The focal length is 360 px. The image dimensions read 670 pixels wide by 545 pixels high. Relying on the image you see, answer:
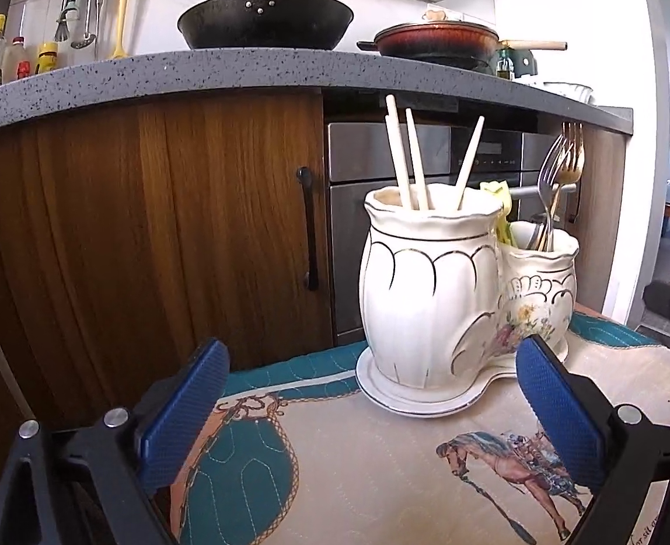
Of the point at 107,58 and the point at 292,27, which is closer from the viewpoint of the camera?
the point at 292,27

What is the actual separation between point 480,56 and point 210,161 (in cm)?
69.5

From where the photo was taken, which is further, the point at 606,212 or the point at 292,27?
the point at 606,212

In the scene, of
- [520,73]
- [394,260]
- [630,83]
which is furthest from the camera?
[520,73]

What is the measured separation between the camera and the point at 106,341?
0.361m

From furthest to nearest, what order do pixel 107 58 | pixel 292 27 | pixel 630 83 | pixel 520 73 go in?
pixel 520 73 → pixel 630 83 → pixel 107 58 → pixel 292 27

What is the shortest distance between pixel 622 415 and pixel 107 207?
1.362 ft

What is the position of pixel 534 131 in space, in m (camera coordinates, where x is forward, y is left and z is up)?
(0.682, -0.451, 0.316)

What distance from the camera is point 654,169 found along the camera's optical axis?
726mm

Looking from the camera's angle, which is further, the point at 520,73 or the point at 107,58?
the point at 520,73

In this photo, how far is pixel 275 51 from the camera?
1.045 feet

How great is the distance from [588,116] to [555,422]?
0.833 metres

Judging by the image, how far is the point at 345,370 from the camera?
29.3 cm

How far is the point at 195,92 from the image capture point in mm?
316

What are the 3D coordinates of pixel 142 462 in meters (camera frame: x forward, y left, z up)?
(0.063, 0.043, -0.043)

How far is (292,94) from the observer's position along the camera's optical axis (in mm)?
370

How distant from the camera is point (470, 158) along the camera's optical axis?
22.5 centimetres

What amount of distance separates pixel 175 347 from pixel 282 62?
1.138 ft

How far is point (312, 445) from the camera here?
21.7 centimetres

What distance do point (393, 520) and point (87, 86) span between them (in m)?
0.417

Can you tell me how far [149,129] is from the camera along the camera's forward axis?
31.4cm

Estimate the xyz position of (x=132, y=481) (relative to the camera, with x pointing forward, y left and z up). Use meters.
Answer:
(0.051, 0.039, -0.040)

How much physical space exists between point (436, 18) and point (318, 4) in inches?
16.00
